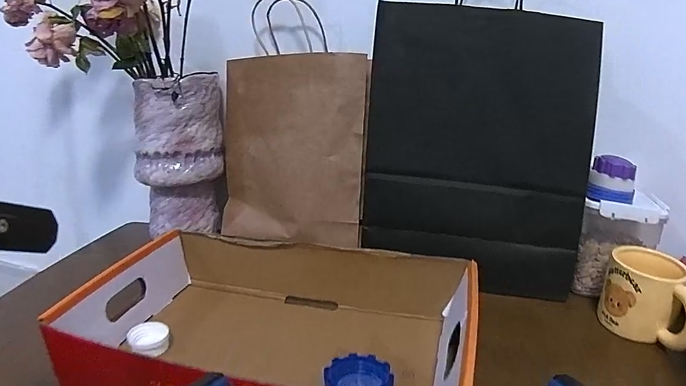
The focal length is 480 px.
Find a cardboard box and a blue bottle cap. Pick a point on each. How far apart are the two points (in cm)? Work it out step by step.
Cardboard box: at (265, 315), depth ≈ 47.9 cm
Blue bottle cap: at (355, 374), depth ≈ 36.7 cm
Difference across the image ≈ 10.6 cm
Depth difference = 47.9 - 36.7 = 11.2 cm
Total distance = √(difference across the image² + depth difference²) = √(10.6² + 11.2²) = 15.4 cm
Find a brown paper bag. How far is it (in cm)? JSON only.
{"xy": [293, 135], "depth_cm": 58.7}
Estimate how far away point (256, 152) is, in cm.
61.0
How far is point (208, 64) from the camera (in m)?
0.636
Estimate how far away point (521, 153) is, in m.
0.498
